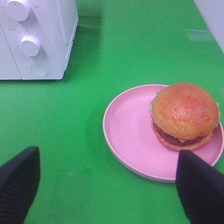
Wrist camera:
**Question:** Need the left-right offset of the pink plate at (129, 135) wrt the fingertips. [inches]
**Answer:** From here, 1.6 inches to the right.

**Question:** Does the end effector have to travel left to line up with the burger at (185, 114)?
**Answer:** no

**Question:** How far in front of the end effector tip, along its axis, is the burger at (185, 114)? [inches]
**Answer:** 8.0 inches ahead.

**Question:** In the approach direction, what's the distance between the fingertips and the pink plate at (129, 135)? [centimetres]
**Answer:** 27.2 centimetres forward.

